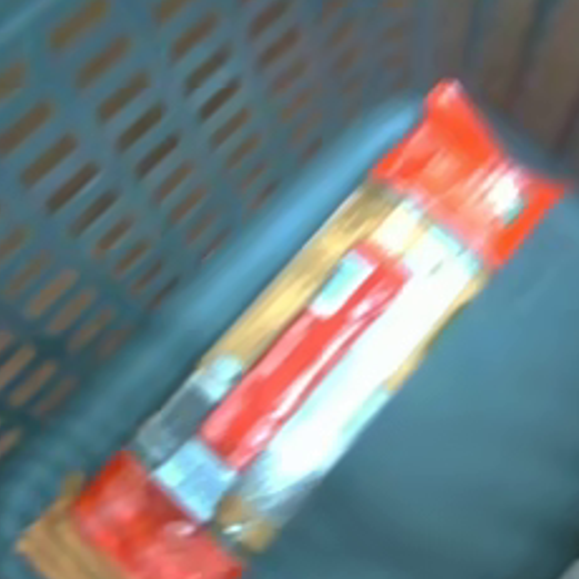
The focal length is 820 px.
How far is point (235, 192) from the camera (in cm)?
41.1
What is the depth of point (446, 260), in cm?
40.6
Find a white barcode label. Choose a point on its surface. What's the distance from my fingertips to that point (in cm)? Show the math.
Where the fingertips would meet: pixel (315, 511), depth ≈ 9.5 cm
White barcode label: pixel (197, 474), depth ≈ 37.1 cm
Ahead = object depth − fingertip depth = 37.1 − 9.5 = 27.6 cm
Right of the fingertips ≈ -5.6 cm
Down from the fingertips ≈ 8.1 cm
Total distance = √(ahead² + right² + down²) = √(27.6² + (-5.6)² + 8.1²) = 29.3 cm
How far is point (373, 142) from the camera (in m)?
0.46
